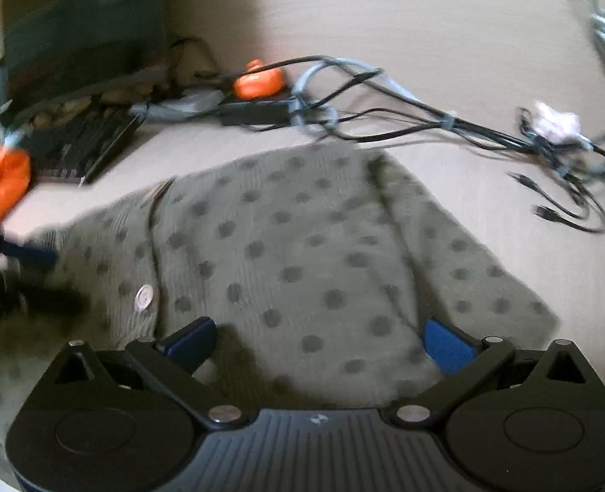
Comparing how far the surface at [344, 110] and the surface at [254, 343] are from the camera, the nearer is the surface at [254, 343].
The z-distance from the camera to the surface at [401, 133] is 0.300 m.
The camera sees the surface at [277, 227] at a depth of 0.169 m.
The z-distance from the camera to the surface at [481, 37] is 0.241 m.
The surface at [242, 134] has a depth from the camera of 0.370 m.
